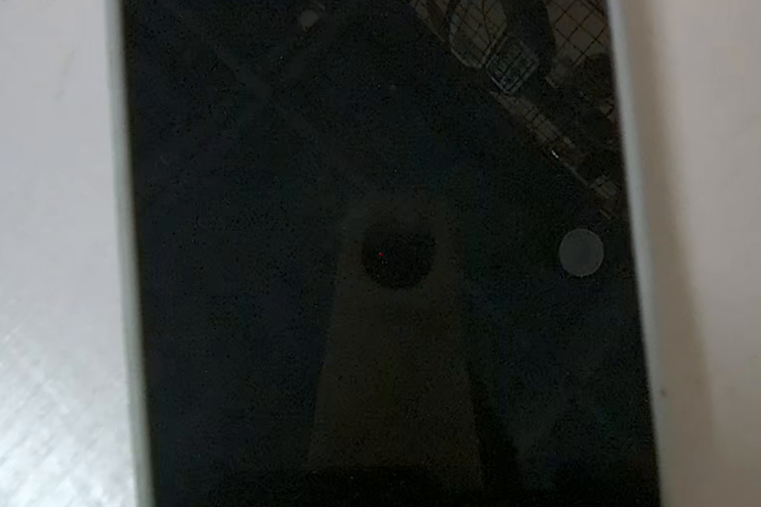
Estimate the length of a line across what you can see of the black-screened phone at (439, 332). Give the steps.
Physical size ≈ 7.4 cm
Edge pixels: (137, 354), (640, 318)
Apparent size = √((640 − 137)² + (354 − 318)²) = 504 px
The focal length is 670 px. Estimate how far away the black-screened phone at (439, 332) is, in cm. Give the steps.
Distance from the camera = focal length × physical size / apparent size = 670 × 7.4 / 504 = 9.8 cm
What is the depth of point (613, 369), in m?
0.10
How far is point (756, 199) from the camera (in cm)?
10.6
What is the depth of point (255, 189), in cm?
10.0
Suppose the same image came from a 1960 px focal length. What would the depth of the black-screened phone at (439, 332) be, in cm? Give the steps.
Distance from the camera = focal length × physical size / apparent size = 1960 × 7.4 / 504 = 28.8 cm
